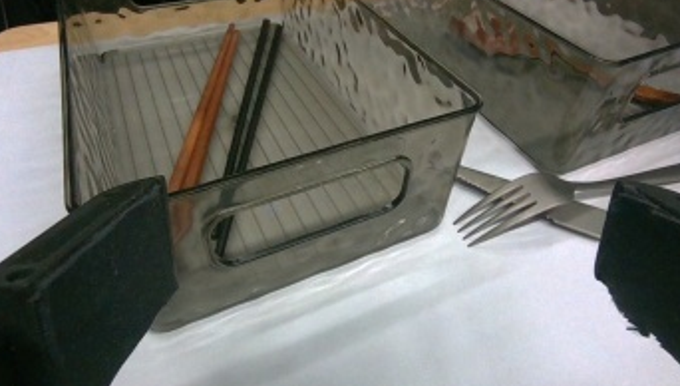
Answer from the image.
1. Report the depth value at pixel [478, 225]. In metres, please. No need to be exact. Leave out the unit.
0.23
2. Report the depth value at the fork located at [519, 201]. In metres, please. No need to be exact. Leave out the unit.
0.22
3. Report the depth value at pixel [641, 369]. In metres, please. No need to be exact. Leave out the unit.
0.18
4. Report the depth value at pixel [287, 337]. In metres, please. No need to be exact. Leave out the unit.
0.18
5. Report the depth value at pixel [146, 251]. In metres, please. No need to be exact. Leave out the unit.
0.08
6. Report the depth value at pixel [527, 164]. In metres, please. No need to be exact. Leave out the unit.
0.26
